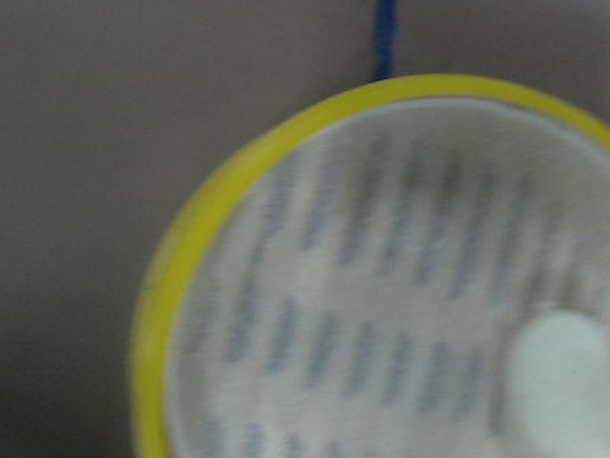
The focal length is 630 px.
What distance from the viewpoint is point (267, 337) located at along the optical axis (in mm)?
239

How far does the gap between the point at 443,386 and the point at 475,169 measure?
8.8 cm

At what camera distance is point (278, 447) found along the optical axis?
238 millimetres

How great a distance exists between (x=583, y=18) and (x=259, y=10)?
0.149 m

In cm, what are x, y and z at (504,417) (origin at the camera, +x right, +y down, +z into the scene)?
(8.3, 7.8, 25.9)

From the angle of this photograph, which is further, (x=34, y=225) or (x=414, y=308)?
(x=414, y=308)

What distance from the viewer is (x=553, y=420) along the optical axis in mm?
236

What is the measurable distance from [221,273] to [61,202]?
0.216ft

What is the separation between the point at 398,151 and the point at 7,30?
0.150m

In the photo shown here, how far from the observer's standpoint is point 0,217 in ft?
0.754

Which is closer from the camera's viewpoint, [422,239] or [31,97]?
[31,97]

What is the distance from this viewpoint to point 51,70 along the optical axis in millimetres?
234

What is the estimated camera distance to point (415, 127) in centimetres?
24.2

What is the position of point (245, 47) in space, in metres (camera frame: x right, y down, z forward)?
(-0.023, -0.071, 0.253)

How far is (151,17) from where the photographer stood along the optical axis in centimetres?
24.3

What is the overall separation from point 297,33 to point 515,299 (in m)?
0.139

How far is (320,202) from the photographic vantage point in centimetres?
24.1

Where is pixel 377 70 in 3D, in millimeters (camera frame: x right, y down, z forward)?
(30, -66, 267)

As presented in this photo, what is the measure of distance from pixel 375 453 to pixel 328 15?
0.579ft

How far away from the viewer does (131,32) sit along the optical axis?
24.1 centimetres
